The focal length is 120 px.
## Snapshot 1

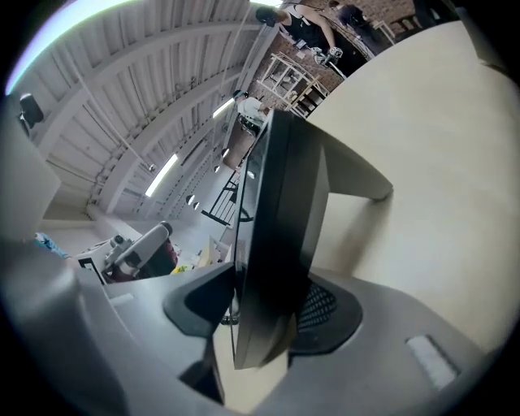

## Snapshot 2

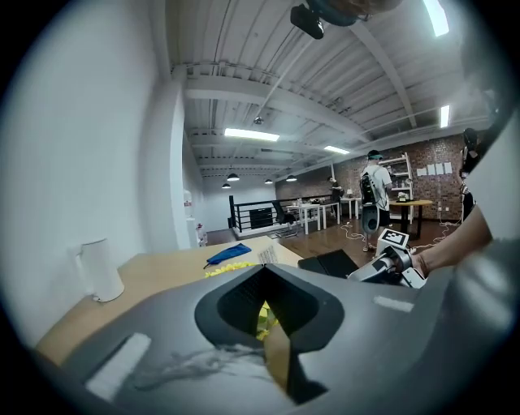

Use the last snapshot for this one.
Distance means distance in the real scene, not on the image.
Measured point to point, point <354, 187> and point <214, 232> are 564cm apart.
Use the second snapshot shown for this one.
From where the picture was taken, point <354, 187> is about 417cm away.
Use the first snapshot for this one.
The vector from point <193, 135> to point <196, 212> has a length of 312cm.
